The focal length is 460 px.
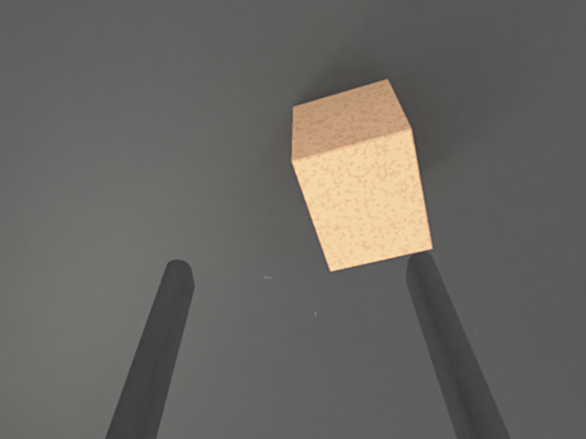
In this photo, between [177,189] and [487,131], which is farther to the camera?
[177,189]

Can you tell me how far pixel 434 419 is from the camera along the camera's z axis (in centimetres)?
42.4

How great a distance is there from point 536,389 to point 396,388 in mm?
119

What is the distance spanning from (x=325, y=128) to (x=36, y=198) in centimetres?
19.3

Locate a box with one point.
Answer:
[360,176]

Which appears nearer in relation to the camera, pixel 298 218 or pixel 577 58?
pixel 577 58

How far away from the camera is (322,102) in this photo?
9.57 inches

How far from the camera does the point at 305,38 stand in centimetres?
23.2

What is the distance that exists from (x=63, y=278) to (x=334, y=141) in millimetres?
233

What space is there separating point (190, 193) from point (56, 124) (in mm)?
84

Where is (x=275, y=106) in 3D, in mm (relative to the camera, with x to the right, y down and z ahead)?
(-10, -62, 252)

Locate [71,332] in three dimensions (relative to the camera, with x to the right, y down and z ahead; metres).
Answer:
(-0.173, 0.088, 0.361)

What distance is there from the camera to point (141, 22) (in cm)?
22.8

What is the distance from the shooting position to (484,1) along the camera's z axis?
8.69 inches

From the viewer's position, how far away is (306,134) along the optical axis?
217 millimetres

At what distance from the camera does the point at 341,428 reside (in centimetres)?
43.4

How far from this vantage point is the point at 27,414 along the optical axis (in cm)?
42.7
